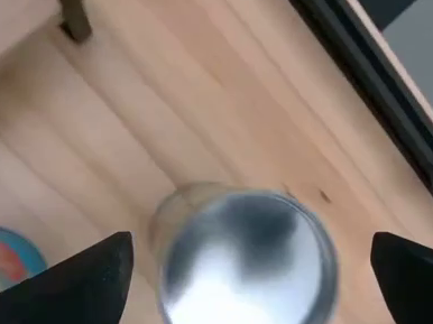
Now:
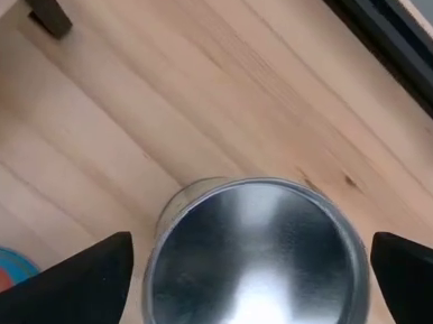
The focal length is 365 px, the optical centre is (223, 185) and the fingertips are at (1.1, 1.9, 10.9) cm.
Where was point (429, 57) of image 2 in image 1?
[398, 95]
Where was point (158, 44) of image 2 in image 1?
[167, 55]
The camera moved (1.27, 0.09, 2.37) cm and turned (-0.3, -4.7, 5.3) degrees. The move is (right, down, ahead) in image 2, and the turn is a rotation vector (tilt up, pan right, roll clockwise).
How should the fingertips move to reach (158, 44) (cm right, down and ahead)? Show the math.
Same point in image 1: (167, 55)
Lens distortion: small
Corrected for the turn = (167, 55) rotated by (0.3, 4.7, -5.3) degrees = (186, 59)
Disparity in x = 186 - 158 = 28 px
Pixels from centre = 186 - 223 = -37 px
Depth = (focal length × move right - pixels from centre × move ahead) / disparity = (365 × 1.27 - (-37) × 2.37) / 28 = (463.55 - (-87.69)) / 28 = 551.24 / 28 = 19.7 cm
Right of the camera = (x - centre x) × depth / focal length = (158 - 223) × 19.7 / 365 = -3.5 cm
Down from the camera = (y - centre y) × depth / focal length = (44 - 185) × 19.7 / 365 = -7.6 cm
Offset = (right, down, depth) - fingertips = (-3.5, -7.6, 19.7) - (1.1, 1.9, 10.9) = (-4.6, -9.5, 8.8) cm
Between the fingers? no
